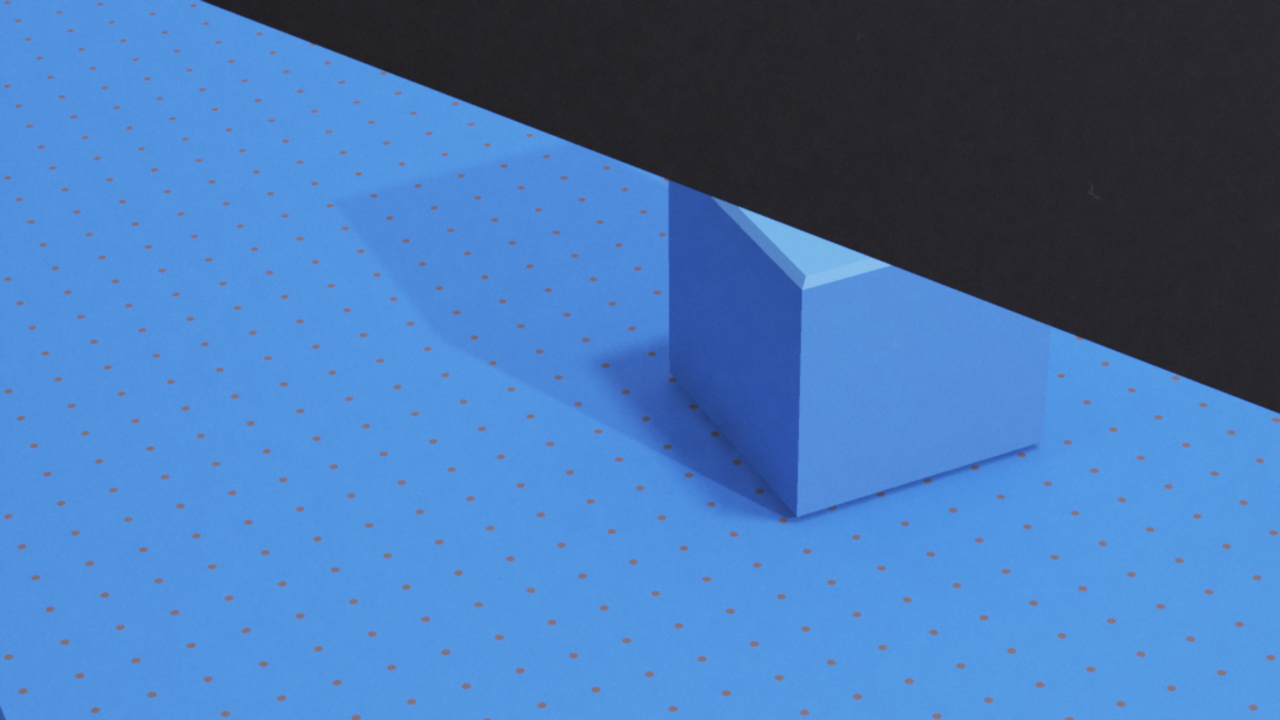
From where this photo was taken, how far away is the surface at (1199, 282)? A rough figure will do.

30 centimeters

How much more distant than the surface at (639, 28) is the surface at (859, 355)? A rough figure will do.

19 centimeters

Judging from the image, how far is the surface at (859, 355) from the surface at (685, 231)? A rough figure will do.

4 centimeters

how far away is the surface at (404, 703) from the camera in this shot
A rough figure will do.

49 centimeters

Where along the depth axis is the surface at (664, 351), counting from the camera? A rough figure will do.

57 centimeters

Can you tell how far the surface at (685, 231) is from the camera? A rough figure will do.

54 centimeters

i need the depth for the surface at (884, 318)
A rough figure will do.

51 centimeters

